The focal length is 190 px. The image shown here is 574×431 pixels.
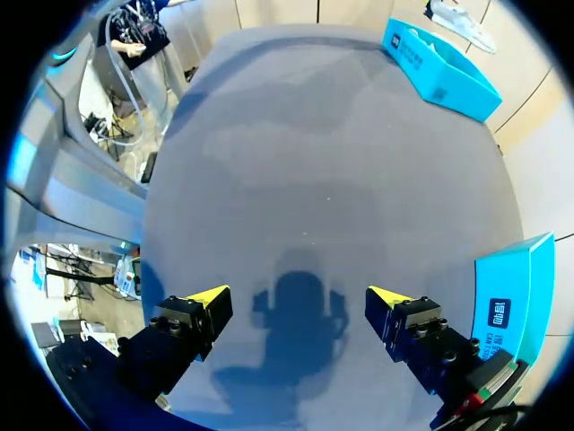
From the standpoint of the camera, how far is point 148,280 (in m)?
0.249

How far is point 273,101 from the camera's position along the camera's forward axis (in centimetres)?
33.1

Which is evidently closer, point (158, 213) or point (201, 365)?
point (201, 365)

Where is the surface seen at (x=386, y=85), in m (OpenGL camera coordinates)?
(0.219, 0.341, -0.350)

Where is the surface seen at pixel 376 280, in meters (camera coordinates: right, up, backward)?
(0.111, -0.086, -0.248)

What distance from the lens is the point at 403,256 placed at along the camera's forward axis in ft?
0.835

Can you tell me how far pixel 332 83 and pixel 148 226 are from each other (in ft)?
1.619

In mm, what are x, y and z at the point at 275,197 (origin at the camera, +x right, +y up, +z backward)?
(-35, 34, -280)

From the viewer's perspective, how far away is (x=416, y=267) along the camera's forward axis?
0.250 m

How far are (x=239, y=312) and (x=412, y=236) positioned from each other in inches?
11.29

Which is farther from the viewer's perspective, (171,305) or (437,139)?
(437,139)

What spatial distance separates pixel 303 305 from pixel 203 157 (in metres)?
0.303

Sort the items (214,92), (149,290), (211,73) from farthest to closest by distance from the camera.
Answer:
(211,73) > (214,92) > (149,290)

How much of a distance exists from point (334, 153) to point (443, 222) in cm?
23.1

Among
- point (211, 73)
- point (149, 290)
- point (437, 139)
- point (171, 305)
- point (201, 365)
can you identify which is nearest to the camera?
point (171, 305)

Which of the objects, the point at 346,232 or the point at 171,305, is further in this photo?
the point at 346,232

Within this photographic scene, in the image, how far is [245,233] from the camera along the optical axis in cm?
26.8

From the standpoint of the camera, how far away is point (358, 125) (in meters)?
0.313

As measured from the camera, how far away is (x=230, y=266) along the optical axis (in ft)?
0.841

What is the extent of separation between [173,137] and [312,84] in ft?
1.089

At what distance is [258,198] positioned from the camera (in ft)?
0.918

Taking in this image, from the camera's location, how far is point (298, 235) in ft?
0.872

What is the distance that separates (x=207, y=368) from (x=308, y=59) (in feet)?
2.389
